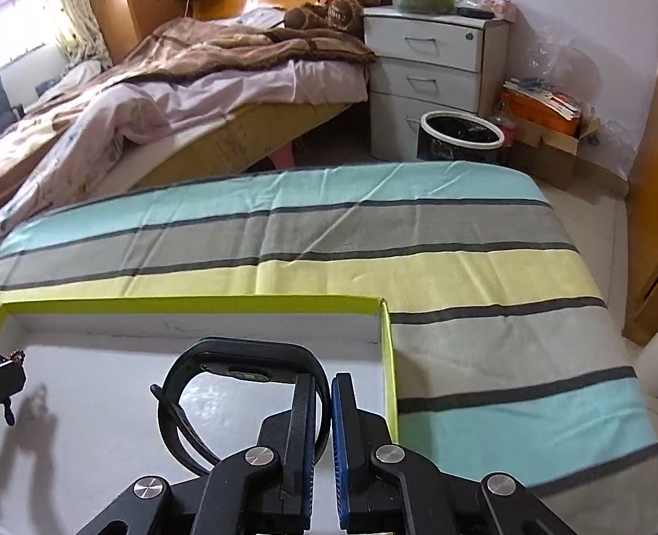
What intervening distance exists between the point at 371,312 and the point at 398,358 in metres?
0.031

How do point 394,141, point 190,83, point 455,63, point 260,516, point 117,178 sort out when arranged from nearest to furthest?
point 260,516
point 117,178
point 190,83
point 455,63
point 394,141

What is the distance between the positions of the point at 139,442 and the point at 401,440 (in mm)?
128

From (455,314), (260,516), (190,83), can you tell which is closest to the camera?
(260,516)

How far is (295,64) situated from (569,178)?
1020 mm

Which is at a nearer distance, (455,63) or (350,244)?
(350,244)

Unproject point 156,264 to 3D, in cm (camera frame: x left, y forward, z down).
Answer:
(12.5, 23.9, -0.4)

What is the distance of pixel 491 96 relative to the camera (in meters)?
1.011

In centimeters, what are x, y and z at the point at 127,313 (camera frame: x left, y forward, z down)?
(11.4, 17.9, 2.4)

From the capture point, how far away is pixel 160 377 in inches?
6.75

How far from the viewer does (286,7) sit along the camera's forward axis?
57.24 inches

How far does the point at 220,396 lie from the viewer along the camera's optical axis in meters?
0.162

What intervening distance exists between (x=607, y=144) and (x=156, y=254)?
152.8 centimetres

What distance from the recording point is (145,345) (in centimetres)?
18.6

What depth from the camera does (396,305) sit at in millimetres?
196

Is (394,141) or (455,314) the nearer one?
(455,314)

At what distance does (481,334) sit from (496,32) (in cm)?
115.0

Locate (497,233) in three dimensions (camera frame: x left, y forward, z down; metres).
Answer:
(-0.117, 0.229, -0.025)

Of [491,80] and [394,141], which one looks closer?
[491,80]

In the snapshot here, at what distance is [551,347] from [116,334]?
25.4 cm

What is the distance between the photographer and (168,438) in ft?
0.359

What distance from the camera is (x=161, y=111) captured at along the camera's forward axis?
2.293ft

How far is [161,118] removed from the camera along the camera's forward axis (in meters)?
0.704
